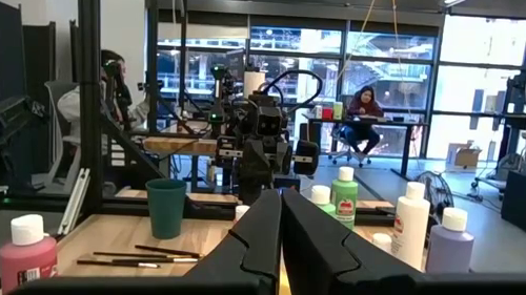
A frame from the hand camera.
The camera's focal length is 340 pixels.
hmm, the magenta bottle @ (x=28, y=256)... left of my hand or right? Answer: left
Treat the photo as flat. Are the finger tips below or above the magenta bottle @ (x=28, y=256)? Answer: above
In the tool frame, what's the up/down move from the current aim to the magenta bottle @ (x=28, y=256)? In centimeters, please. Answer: 15.9 down
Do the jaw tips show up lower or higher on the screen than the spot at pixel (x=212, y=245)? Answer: higher
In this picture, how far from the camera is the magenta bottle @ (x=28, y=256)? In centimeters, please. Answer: 33.3
